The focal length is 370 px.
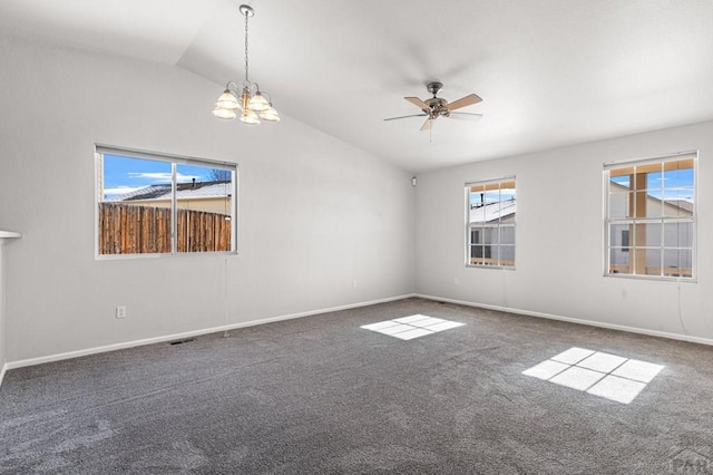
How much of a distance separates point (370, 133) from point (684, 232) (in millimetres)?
4330

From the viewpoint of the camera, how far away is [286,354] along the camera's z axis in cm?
393

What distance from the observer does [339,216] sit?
6281mm

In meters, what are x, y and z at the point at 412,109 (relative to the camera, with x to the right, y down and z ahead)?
(0.74, -1.68, 4.91)

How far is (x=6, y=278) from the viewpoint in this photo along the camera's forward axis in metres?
3.53

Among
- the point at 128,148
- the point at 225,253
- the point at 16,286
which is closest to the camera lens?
the point at 16,286

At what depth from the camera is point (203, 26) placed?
379 centimetres

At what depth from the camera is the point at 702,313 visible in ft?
14.2

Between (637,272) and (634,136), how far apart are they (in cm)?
178

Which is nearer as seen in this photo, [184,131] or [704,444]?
[704,444]

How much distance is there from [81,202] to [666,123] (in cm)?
666

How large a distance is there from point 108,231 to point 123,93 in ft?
5.08

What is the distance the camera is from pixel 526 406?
107 inches

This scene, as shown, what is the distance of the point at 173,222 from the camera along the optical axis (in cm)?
465

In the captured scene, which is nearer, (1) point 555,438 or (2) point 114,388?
(1) point 555,438

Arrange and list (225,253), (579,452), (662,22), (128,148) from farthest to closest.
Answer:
(225,253), (128,148), (662,22), (579,452)

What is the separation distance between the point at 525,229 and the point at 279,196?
388 cm

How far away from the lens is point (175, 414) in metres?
2.62

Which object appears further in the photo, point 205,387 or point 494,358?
point 494,358

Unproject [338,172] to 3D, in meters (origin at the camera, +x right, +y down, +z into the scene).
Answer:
(-0.31, -1.09, 6.26)

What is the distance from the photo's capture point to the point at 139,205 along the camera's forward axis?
176 inches

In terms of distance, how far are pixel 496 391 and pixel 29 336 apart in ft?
14.3

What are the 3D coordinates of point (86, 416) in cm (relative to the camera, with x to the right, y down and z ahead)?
(-187, 124, 258)
